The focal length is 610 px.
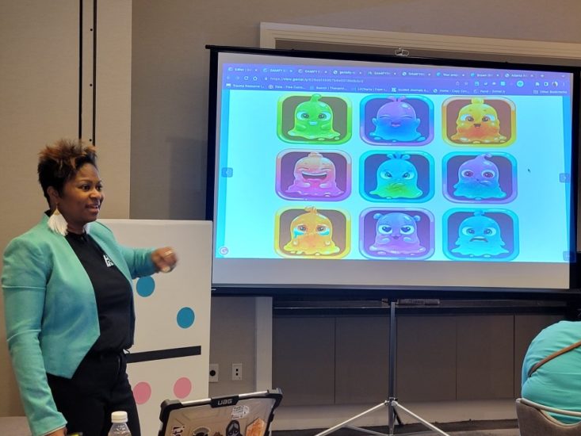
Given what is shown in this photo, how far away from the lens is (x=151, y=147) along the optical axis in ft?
11.7

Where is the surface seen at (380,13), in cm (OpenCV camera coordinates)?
(56, -128, 382)

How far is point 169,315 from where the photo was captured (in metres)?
2.87

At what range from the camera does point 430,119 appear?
3.51 meters

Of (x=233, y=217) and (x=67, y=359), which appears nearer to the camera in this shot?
(x=67, y=359)

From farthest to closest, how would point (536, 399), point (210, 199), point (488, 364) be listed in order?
1. point (488, 364)
2. point (210, 199)
3. point (536, 399)

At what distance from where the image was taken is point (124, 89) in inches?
121

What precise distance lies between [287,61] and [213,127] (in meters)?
0.56

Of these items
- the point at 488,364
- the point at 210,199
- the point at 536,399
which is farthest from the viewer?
the point at 488,364

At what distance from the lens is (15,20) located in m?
2.97

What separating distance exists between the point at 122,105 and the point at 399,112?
1.52m

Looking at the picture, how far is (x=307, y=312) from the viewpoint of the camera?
3785mm

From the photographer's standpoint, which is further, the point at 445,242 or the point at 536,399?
the point at 445,242

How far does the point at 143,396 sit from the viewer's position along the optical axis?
2803 mm

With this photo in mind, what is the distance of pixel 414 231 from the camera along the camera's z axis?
345cm

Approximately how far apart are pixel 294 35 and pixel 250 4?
316 millimetres

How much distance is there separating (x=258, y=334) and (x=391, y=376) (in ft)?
2.64

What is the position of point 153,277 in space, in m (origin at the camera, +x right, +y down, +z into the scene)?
(-0.64, 0.27, 2.85)

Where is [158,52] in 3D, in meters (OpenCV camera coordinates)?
(-0.77, -0.96, 3.57)

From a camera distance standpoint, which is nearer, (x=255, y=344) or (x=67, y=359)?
(x=67, y=359)

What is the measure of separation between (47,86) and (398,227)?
77.6 inches

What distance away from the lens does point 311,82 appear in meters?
3.46

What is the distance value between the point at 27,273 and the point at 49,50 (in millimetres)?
1740
